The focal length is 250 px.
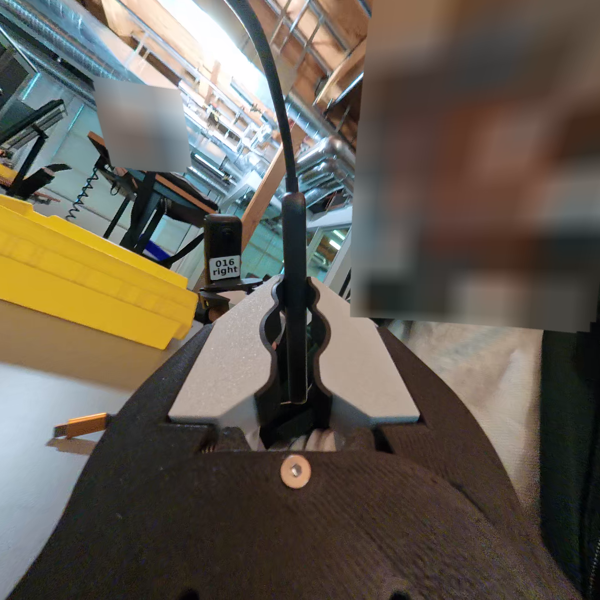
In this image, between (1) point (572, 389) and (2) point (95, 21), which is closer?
(1) point (572, 389)

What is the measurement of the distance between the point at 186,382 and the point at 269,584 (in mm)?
48

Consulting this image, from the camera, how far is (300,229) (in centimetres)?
11.5

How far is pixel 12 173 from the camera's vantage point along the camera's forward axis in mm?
3045

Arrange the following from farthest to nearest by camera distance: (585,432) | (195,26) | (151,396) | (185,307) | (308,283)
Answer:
(195,26), (185,307), (585,432), (308,283), (151,396)

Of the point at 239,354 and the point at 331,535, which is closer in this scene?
the point at 331,535

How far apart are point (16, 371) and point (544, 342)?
1.514 feet

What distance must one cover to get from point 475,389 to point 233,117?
210.62 inches

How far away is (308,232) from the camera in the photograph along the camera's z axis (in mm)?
4981

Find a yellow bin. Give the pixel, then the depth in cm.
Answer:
[81,282], 32.0 cm

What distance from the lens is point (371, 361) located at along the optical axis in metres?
0.080

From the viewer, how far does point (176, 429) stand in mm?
61

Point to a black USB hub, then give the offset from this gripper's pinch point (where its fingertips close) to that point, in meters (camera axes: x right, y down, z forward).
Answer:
(293, 292), offset (-0.003, 0.011, -0.026)

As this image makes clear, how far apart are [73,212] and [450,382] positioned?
6457 millimetres

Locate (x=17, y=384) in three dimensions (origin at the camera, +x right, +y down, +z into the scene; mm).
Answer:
(-218, 65, 194)

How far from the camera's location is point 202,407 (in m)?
0.066

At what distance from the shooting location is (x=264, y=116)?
2712mm

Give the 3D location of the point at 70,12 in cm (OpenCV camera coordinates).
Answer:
(-288.4, -360.2, 315.9)

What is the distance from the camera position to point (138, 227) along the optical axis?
5.070 ft
